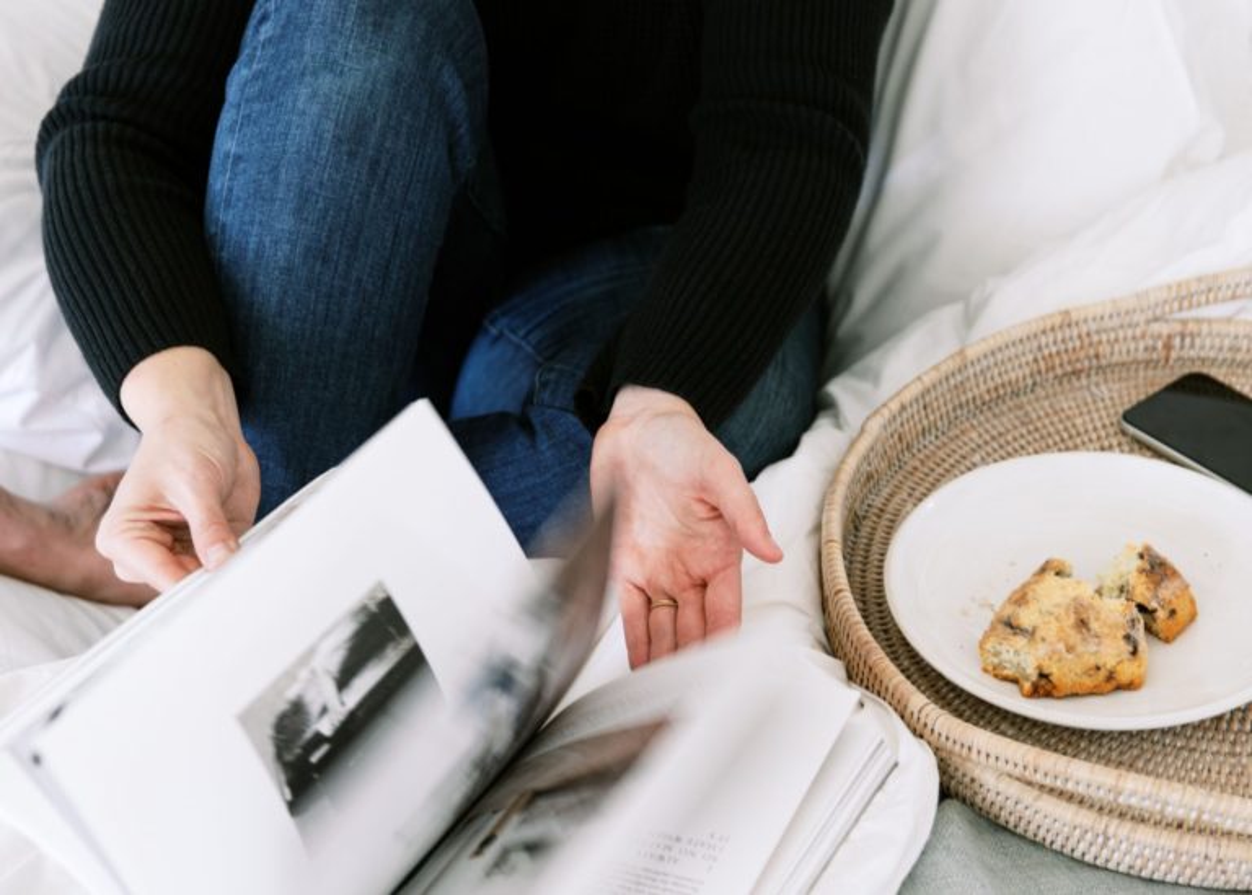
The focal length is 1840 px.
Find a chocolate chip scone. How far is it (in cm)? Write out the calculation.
Pixel: (1065, 638)
Opposite edges: (988, 626), (1146, 652)
Apparent size = sqrt((1146 - 988)^2 + (652 - 626)^2) = 160 px
Physical size: about 9.0 cm
Depth = focal length * physical size / apparent size = 1840 * 9.0 / 160 = 103.5 cm
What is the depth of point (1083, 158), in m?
1.355
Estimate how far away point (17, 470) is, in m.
1.415
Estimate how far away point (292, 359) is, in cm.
121.1
